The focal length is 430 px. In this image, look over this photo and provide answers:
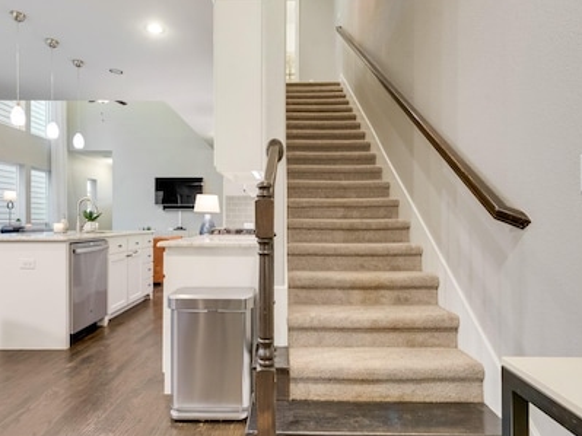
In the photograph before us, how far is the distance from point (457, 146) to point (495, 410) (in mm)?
1300

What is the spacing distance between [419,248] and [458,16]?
1360 mm

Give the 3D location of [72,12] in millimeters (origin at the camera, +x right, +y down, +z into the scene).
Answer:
(-2092, -1960, 4038)

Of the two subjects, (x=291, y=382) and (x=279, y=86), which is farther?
(x=279, y=86)

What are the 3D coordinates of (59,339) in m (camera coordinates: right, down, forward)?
(-1.91, 1.00, 3.43)

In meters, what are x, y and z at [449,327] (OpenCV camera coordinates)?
(0.84, 0.58, 2.30)

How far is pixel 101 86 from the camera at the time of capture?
6.17 meters

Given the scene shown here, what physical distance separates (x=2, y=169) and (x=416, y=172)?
27.6 ft

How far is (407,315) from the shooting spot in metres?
2.34

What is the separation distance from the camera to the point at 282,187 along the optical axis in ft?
8.47

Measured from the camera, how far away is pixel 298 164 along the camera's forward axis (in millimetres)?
3956

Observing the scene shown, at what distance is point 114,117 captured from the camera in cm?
999

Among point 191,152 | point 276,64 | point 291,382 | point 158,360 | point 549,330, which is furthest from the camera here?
point 191,152

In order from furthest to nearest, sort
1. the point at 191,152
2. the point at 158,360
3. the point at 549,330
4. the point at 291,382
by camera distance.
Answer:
the point at 191,152 > the point at 158,360 > the point at 291,382 > the point at 549,330

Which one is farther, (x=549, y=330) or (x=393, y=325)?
(x=393, y=325)

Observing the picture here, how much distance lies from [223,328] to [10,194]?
7.88 meters

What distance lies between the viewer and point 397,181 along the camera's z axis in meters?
3.36

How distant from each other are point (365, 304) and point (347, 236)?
66 cm

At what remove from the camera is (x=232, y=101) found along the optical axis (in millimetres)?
2751

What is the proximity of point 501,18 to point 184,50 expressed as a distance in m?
3.95

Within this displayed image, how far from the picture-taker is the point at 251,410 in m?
1.94

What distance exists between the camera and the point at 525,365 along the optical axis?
954 millimetres
